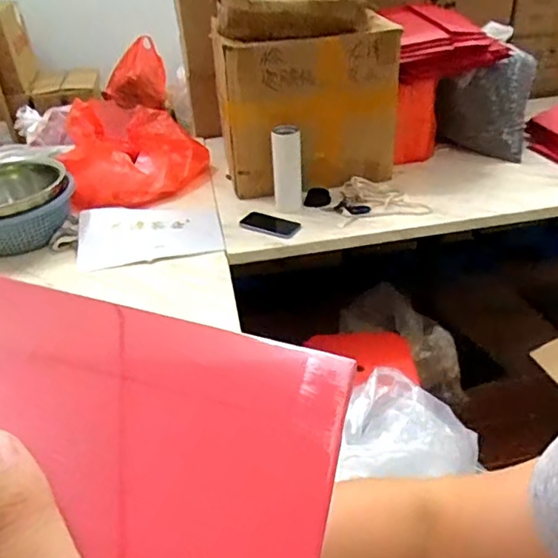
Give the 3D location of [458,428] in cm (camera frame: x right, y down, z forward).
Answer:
(28.3, 23.7, 87.2)

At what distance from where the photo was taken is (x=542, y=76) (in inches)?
80.01

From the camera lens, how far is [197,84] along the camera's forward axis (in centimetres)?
171.2

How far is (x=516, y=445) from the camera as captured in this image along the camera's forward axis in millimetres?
1583

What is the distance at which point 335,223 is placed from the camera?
130.4 centimetres

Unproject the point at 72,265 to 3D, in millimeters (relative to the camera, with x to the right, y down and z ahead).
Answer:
(-471, -31, 1262)

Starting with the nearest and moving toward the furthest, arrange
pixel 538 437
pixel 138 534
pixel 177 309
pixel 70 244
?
pixel 138 534, pixel 177 309, pixel 70 244, pixel 538 437

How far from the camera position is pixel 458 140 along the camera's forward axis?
157.6 cm

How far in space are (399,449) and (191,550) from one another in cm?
59.7

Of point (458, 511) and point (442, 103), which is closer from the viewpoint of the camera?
point (458, 511)

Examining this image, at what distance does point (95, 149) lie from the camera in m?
1.38

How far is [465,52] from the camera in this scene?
1402mm

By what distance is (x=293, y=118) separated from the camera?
1.33 metres

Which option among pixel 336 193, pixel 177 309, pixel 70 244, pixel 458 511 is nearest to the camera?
pixel 458 511

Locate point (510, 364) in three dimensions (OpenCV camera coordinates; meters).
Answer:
(0.812, 0.300, 1.940)

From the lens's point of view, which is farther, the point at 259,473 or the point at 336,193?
the point at 336,193

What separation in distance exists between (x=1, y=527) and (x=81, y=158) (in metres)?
1.38

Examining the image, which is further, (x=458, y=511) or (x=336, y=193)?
(x=336, y=193)

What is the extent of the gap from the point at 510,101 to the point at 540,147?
0.16 metres

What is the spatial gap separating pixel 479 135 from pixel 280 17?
2.253 feet

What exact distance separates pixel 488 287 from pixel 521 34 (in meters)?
0.95

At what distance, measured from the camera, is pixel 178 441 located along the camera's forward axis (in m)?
0.15

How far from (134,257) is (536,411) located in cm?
124.9
